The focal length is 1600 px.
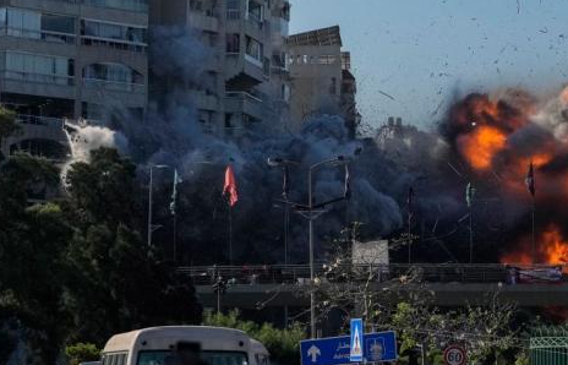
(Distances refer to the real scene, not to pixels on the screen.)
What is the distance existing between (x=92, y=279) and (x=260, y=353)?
116 feet

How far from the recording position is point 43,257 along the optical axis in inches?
2133

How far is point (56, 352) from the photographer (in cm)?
5561

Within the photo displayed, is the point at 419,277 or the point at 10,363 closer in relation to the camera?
the point at 419,277

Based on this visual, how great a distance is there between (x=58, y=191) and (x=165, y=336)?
152 feet

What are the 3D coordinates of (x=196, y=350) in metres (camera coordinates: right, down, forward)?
(-0.25, 0.48, 4.61)

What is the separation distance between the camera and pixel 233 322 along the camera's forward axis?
70.7 m

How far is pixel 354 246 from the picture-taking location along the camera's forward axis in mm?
55649

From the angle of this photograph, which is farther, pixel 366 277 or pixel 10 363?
pixel 10 363

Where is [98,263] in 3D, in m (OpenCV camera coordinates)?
(-7.31, 3.21, 63.21)

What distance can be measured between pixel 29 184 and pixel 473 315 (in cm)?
1623

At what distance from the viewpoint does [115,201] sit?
65.7 metres

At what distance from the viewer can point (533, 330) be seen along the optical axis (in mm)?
40714

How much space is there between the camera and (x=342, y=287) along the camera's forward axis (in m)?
50.1

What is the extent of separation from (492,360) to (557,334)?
3887 cm

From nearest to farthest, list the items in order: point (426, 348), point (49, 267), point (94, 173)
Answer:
1. point (426, 348)
2. point (49, 267)
3. point (94, 173)

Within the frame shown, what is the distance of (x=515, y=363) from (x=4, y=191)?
998 inches

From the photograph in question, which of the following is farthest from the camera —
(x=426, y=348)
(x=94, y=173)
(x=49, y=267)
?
(x=94, y=173)

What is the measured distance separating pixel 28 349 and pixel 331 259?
1262 centimetres

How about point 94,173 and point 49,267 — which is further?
point 94,173

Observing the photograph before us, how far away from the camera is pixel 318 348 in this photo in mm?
24354

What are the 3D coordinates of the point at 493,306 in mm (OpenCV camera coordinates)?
(7773, 4600, 59269)

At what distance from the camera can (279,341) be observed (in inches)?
2767
